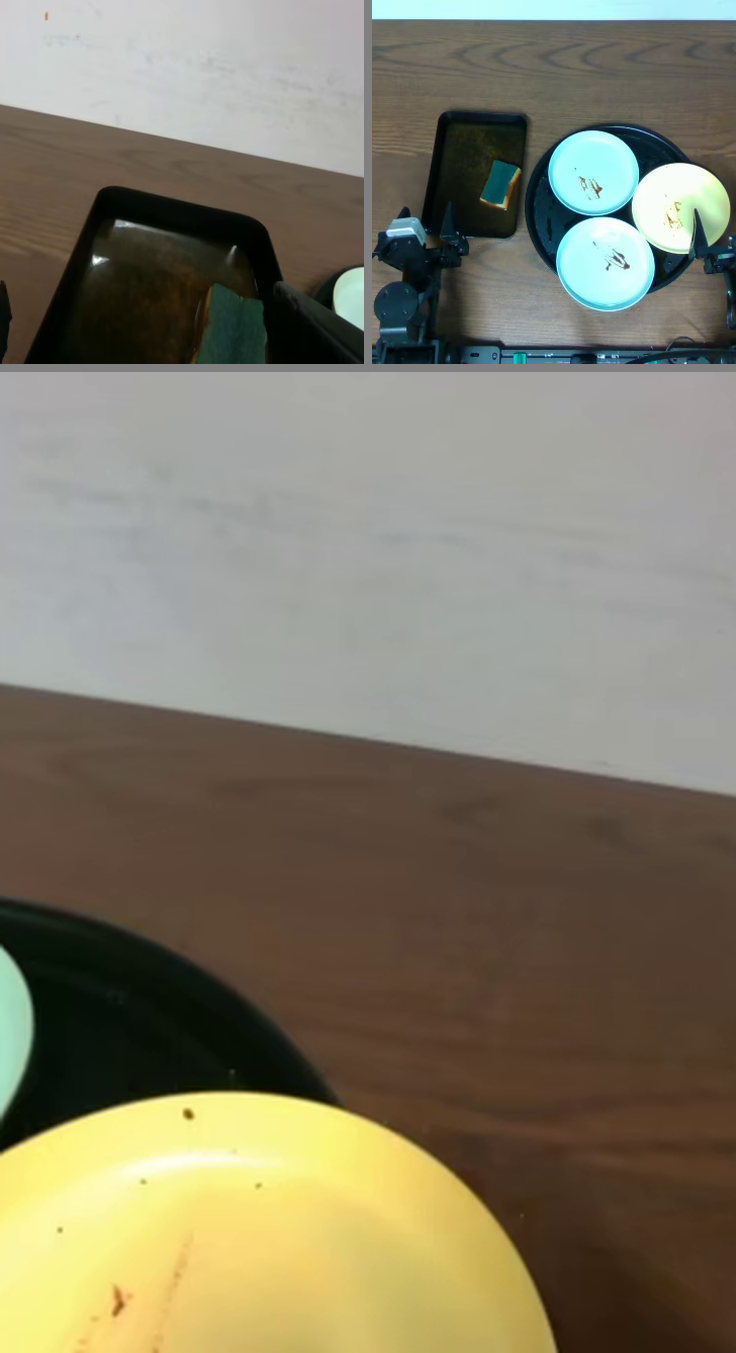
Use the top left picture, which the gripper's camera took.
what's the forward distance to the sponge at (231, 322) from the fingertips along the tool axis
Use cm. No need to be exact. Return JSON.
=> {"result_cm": 11}
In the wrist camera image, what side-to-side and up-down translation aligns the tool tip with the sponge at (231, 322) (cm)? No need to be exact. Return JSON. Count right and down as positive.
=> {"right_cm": 7, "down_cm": 14}
